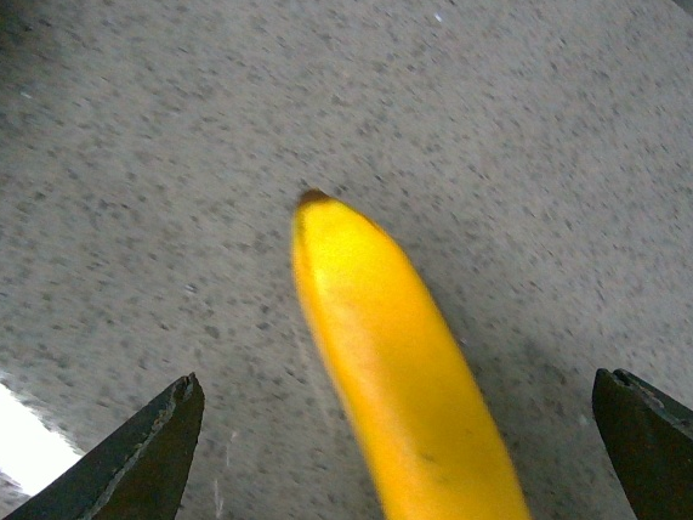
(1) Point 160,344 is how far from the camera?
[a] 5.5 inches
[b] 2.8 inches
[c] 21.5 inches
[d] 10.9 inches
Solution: [a]
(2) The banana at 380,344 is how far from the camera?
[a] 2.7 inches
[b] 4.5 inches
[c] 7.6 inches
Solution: [b]
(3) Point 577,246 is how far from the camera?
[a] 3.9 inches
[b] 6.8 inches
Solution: [b]
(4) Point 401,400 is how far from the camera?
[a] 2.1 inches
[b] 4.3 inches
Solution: [b]
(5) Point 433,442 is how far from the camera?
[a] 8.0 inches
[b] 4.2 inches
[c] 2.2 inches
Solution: [b]
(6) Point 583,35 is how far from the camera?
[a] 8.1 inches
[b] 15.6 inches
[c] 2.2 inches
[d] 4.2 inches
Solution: [a]
